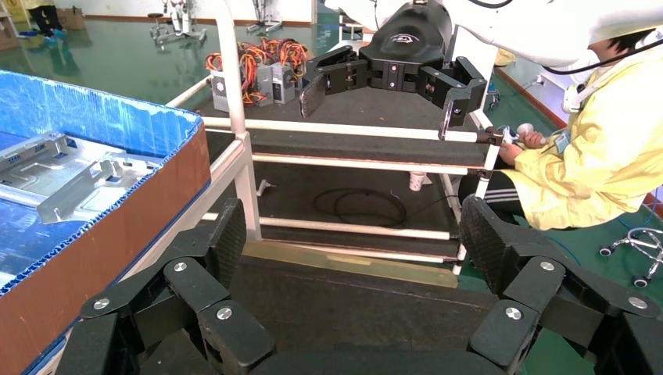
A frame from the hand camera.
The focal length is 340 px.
Could you check if the spot at pixel (x=429, y=118) is closer to the camera than 0.5 metres? Answer in JSON. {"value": false}
What is the depth value of the spot at pixel (x=532, y=182)? (Unit: m) Answer in JSON. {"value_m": 1.204}
Is the spot at pixel (x=309, y=266) more than 1.4 metres from where the picture was taken? Answer in JSON. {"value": false}
How far off is the spot at pixel (x=401, y=151) from whoever took this picture? (Unit: m) Answer in JSON. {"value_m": 1.043}
What's the spatial distance between the spot at pixel (x=441, y=185) and the spot at pixel (x=429, y=118)? (Unit: m) Answer in JSON. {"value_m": 0.462}
Camera-to-spot at pixel (x=135, y=314) range? (Unit: m) Answer in JSON. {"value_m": 0.093}
